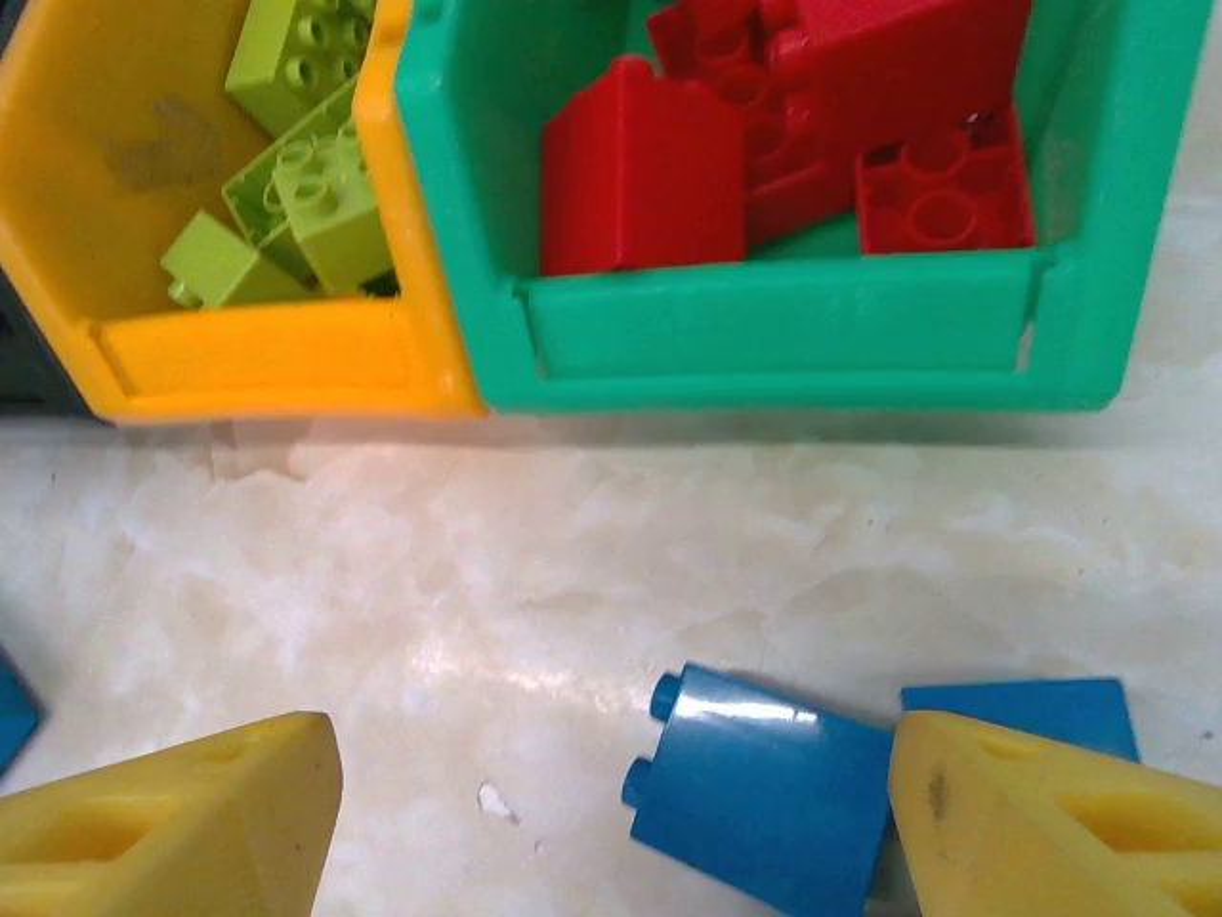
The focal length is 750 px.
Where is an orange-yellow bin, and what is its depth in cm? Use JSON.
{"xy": [125, 134], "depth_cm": 20.2}
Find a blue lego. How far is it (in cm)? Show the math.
Position in the image: (760, 791)
Edges: (655, 757), (881, 839)
Size in the image = sqrt((881 - 655)^2 + (839 - 757)^2) = 240 px
Real size: about 3.8 cm
Depth = focal length * real size / size in the image = 750 * 3.8 / 240 = 11.9 cm
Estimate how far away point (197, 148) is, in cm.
22.2
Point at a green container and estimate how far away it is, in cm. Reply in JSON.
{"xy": [812, 323], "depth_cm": 13.6}
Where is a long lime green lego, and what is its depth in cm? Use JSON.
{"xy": [298, 52], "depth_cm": 22.8}
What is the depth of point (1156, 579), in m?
0.14
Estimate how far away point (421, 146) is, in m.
0.14
